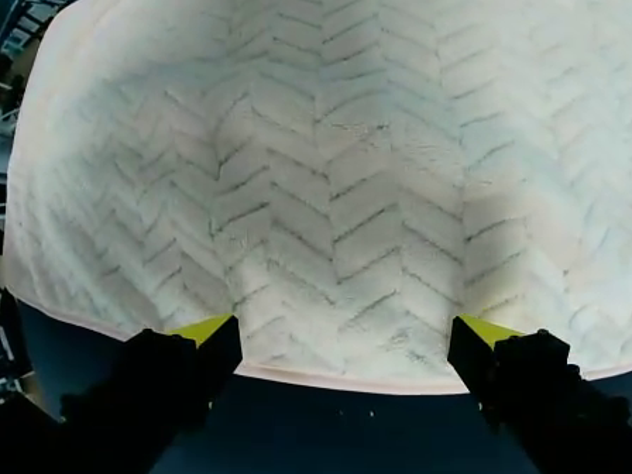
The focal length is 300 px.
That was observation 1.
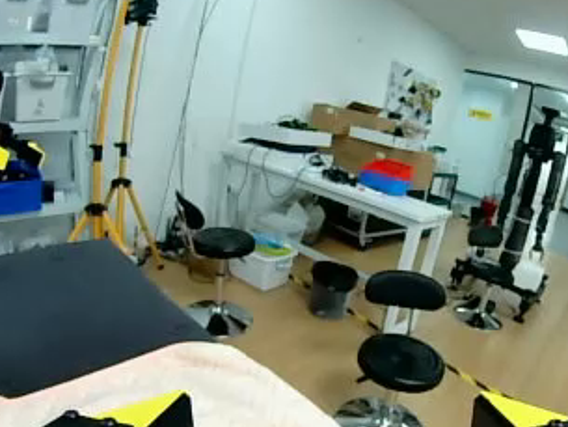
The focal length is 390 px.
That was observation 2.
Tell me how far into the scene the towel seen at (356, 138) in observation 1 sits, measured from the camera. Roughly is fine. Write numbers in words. twelve centimetres
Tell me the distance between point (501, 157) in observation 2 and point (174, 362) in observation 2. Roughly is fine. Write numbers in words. four hundred fifty-five centimetres
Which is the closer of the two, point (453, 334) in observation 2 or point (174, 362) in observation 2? point (174, 362) in observation 2
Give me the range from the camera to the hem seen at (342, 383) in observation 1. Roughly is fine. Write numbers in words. twelve centimetres
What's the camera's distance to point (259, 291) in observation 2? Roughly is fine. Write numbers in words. two hundred twenty-one centimetres
